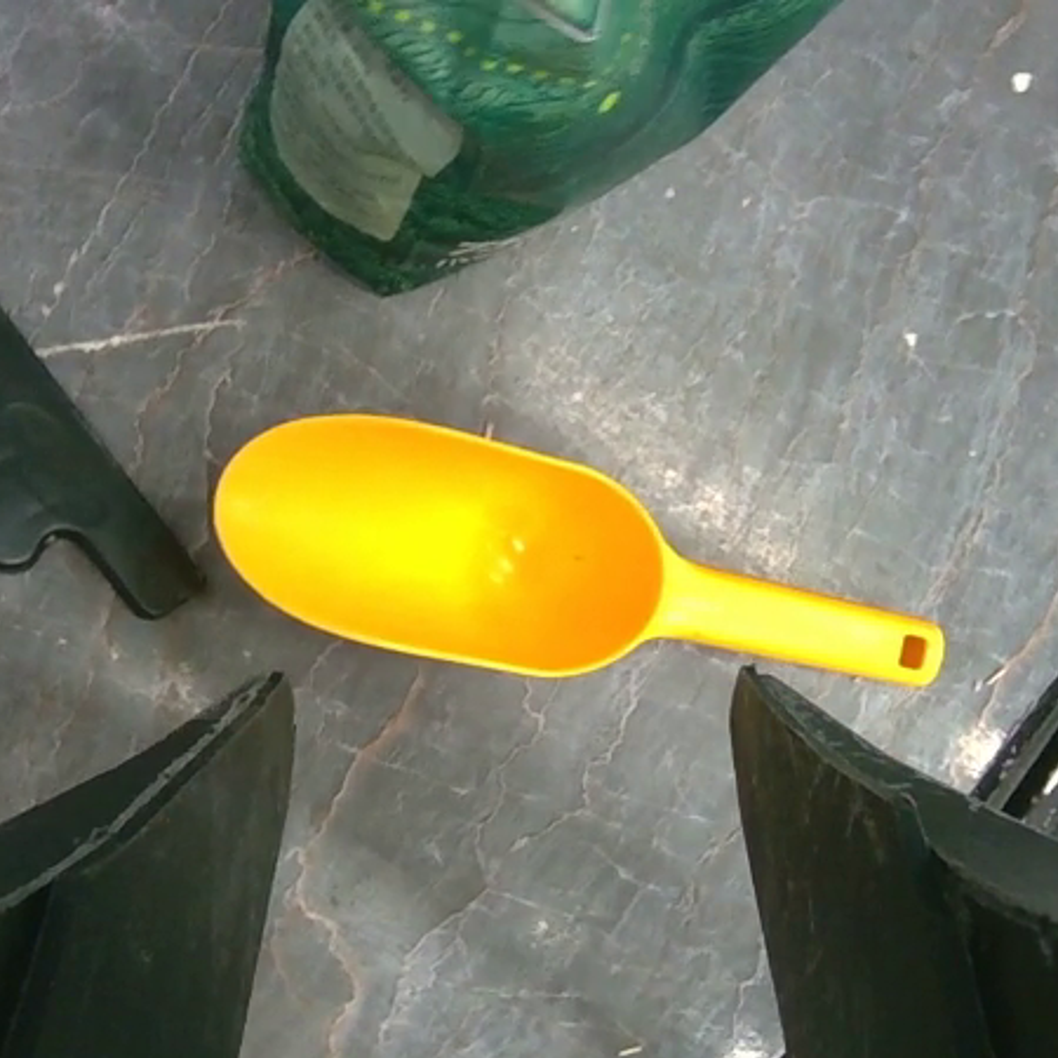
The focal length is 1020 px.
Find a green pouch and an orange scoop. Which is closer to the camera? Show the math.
Green pouch: pixel (454, 116), depth ~ 19.7 cm
Orange scoop: pixel (429, 539), depth ~ 28.7 cm
Compare the depths: 19.7 < 28.7
Answer: green pouch
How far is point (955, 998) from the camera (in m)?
0.072
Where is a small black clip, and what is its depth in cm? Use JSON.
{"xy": [27, 487], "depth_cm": 27.3}
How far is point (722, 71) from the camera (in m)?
0.255
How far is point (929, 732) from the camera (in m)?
0.357
